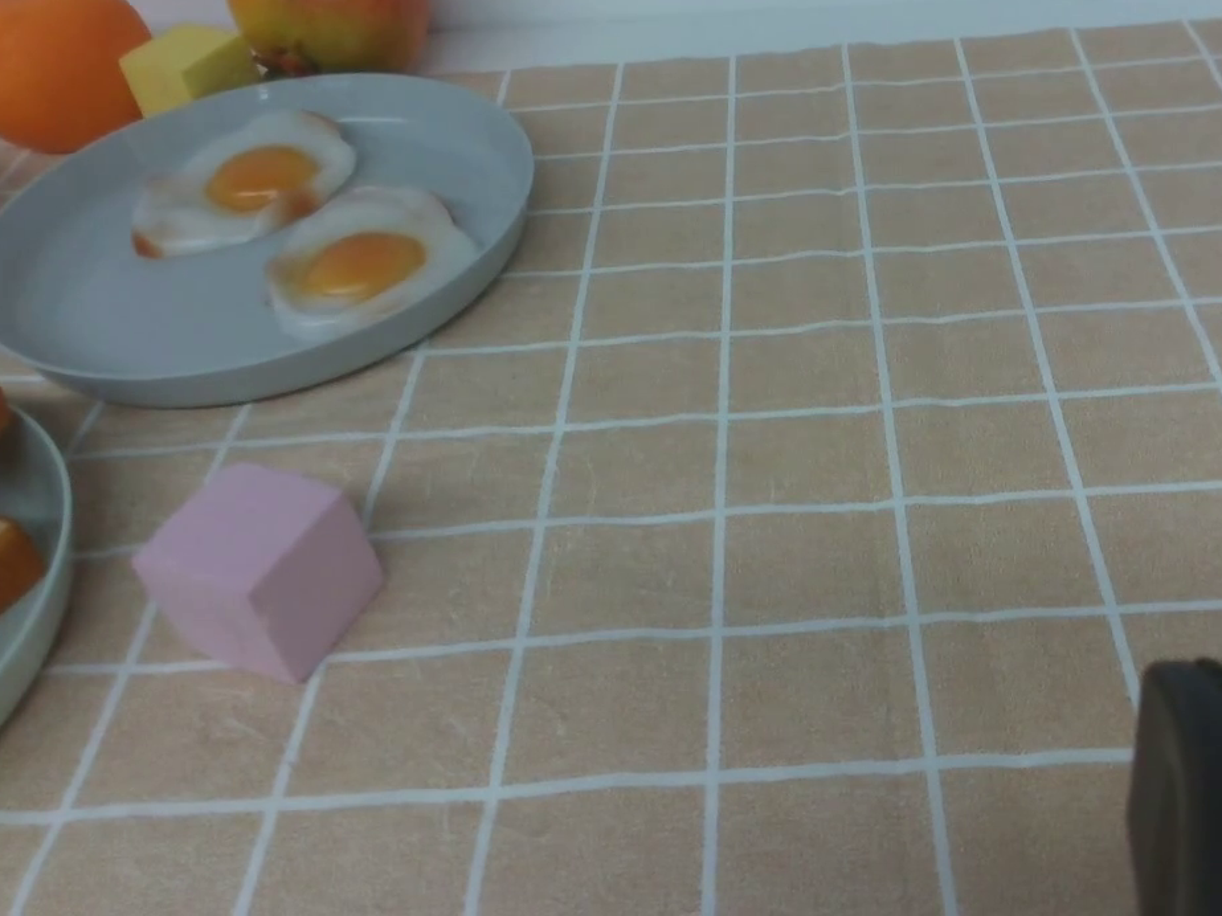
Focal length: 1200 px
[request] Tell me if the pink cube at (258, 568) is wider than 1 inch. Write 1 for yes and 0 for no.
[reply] 1
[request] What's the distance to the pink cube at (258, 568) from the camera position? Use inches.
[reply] 10.5 inches.
